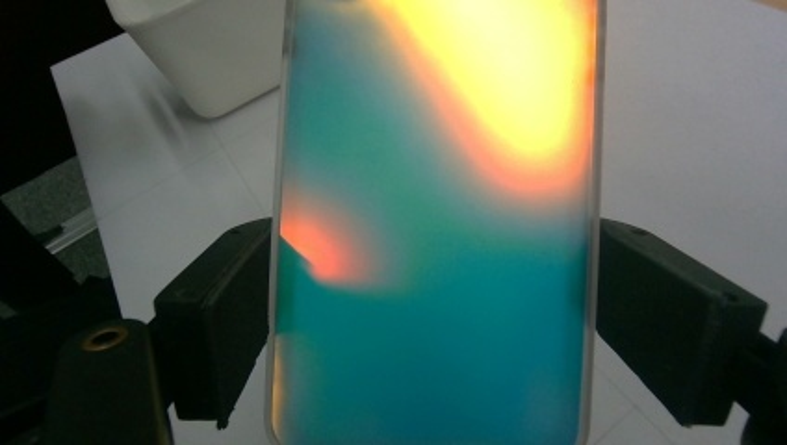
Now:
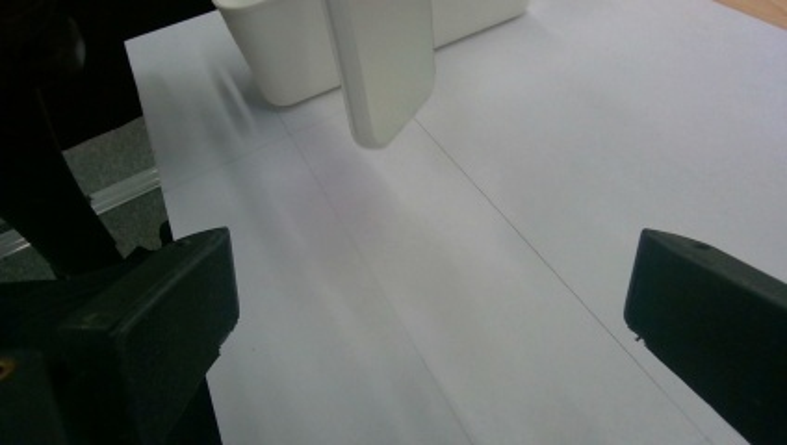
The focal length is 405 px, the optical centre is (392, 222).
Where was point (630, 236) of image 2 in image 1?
hidden
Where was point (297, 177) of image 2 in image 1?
[232, 188]
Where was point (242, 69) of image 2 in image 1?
[171, 84]
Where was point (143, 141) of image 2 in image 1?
hidden
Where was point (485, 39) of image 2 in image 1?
hidden
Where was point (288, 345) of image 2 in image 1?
hidden
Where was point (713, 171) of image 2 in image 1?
[634, 137]
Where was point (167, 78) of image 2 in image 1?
[96, 101]
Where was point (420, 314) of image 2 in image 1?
hidden
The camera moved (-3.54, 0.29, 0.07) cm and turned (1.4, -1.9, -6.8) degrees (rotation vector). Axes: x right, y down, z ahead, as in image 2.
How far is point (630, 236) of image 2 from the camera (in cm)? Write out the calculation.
Same point in image 1: hidden, so can't triangulate
Depth ≈ 24.3 cm
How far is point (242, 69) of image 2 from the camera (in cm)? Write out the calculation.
Same point in image 1: (171, 84)
Lens distortion: small
Without the rotation = (171, 84) rotated by (-1.4, 1.9, 6.8) degrees = (207, 73)
Parallax in x = 207 - 242 = -35 px
Pixels from centre = 207 - 392 = -185 px
Depth = (focal length * move right - pixels from centre * move ahead) / parallax = (405 * (-3.54) - (-185) * 0.07) / (-35) = (-1433.7 - (-12.95)) / (-35) = -1420.75 / (-35) = 40.6 cm
